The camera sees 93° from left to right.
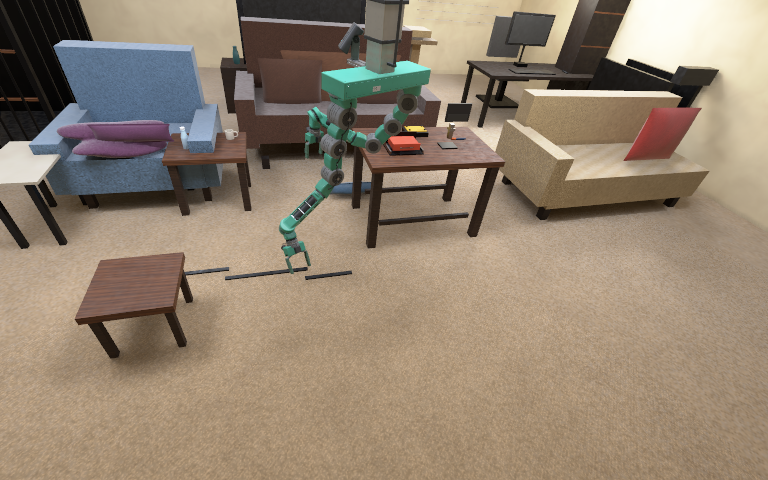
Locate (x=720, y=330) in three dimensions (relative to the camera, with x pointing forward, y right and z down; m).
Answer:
(2.787, 2.568, 0.691)

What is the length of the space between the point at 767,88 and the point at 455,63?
510.2 cm

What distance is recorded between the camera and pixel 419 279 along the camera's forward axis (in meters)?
2.89

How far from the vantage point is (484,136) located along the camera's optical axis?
17.467 ft

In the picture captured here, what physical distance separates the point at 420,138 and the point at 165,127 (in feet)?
6.69

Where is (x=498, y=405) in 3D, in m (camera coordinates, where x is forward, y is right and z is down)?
(2.143, 0.672, 0.971)

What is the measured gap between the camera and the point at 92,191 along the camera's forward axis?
9.691ft

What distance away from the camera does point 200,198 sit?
11.300 ft

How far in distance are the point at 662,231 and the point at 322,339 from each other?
366.6 centimetres

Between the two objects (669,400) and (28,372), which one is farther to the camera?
(669,400)

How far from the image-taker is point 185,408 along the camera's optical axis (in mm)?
1955

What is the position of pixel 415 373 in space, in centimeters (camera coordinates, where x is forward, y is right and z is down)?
(225.1, 19.4, 82.3)

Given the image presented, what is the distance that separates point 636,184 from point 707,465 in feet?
8.52

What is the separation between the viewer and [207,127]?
124.24 inches

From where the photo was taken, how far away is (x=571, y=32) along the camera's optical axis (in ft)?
18.04

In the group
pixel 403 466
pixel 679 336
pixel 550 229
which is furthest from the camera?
pixel 550 229

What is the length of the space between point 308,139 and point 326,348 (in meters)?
1.30

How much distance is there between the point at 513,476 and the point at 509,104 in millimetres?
6077

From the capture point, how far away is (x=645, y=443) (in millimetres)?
2055

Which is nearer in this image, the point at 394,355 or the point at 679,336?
the point at 394,355

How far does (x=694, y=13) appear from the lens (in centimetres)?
445.7

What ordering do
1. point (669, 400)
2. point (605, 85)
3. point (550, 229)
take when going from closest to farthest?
point (669, 400), point (550, 229), point (605, 85)

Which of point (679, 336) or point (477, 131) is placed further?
point (477, 131)
